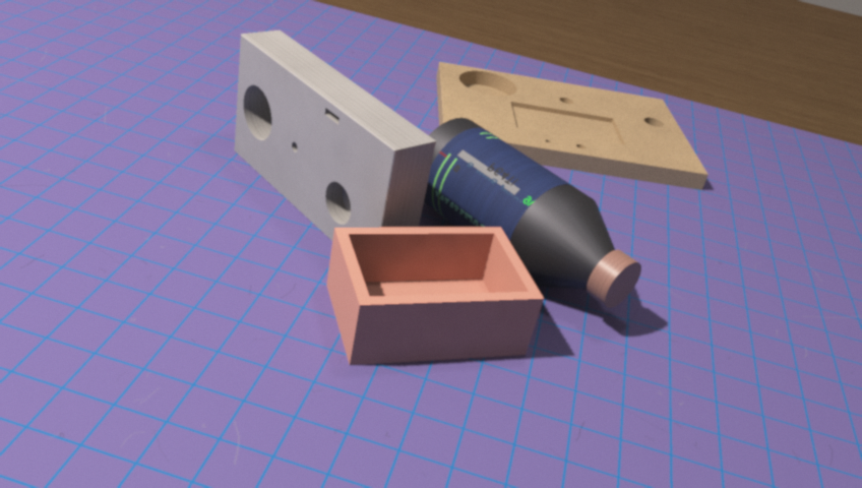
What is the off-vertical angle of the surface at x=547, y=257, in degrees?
6°
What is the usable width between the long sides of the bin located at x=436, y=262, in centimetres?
5.2 cm
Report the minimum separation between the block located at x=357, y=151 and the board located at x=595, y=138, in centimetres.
11.5 cm
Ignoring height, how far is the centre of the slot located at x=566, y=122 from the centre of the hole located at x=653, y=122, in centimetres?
8.7 cm
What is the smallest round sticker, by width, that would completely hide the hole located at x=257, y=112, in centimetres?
3.5 cm
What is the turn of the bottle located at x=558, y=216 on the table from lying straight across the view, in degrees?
49°
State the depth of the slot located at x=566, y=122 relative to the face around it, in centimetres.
0.4 cm
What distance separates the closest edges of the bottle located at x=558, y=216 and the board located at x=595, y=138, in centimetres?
5.6 cm
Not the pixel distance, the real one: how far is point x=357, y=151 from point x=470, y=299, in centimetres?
10.7 cm
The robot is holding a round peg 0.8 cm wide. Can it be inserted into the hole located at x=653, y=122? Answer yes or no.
yes
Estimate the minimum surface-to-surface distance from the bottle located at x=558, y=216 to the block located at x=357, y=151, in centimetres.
3.4 cm
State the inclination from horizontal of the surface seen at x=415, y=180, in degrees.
90°
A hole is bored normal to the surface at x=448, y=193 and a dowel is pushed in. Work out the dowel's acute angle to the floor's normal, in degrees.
86°
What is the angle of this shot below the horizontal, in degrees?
33°
